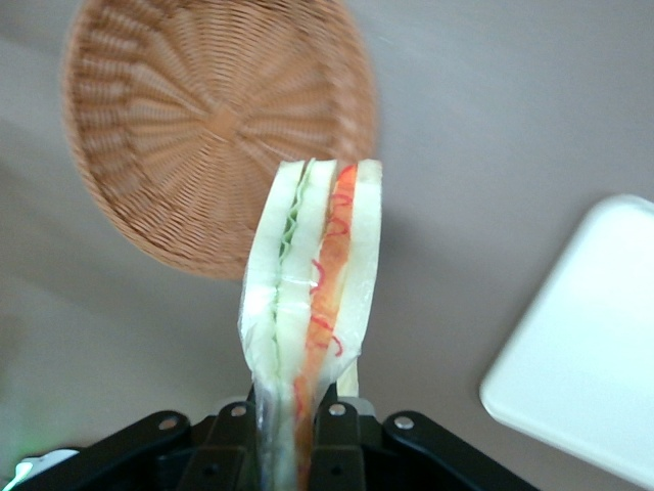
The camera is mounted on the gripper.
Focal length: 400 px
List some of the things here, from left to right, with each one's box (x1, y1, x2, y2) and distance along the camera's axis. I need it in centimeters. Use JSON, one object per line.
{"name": "brown wicker basket", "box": [64, 0, 376, 278], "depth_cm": 39.4}
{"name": "white plastic tray", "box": [480, 195, 654, 489], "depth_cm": 41.8}

